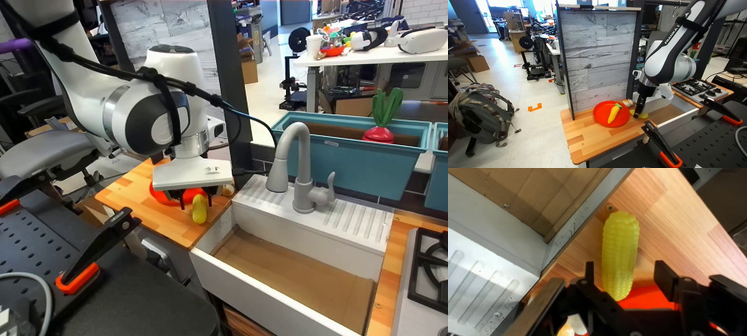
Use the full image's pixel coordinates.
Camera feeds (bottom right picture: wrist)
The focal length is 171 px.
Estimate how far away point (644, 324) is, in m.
0.085
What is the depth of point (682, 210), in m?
0.162
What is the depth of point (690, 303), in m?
0.092
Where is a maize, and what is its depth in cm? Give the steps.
Location: (620, 254)
Opposite edges: (601, 254), (636, 256)
Size in pixels = sqrt((636 - 601)**2 + (256 - 254)**2) = 35 px
Physical size ~ 3.1 cm
Distance from the camera = focal length * physical size / size in pixels = 171 * 3.1 / 35 = 15.1 cm
